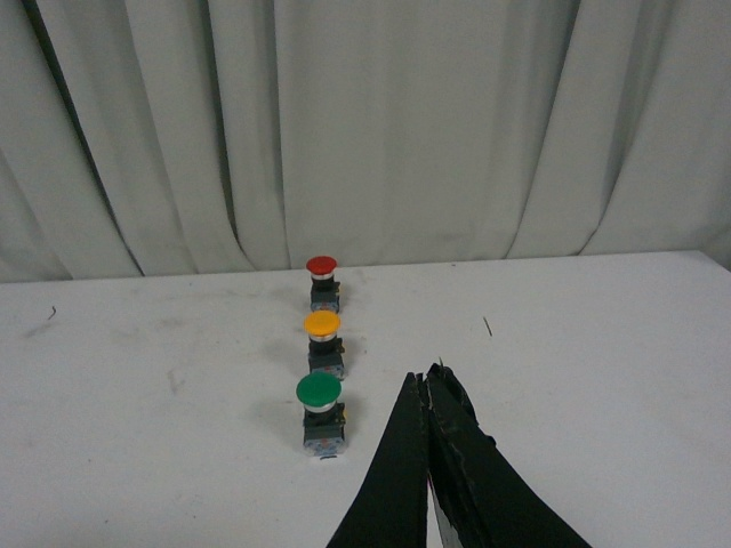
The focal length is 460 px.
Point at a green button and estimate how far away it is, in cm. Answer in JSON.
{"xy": [318, 388], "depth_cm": 38.8}
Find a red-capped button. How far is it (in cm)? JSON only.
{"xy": [321, 265], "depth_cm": 55.7}
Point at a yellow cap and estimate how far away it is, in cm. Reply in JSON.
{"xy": [323, 322], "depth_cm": 46.4}
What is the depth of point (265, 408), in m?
0.469
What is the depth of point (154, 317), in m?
0.605
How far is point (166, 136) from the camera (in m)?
0.549
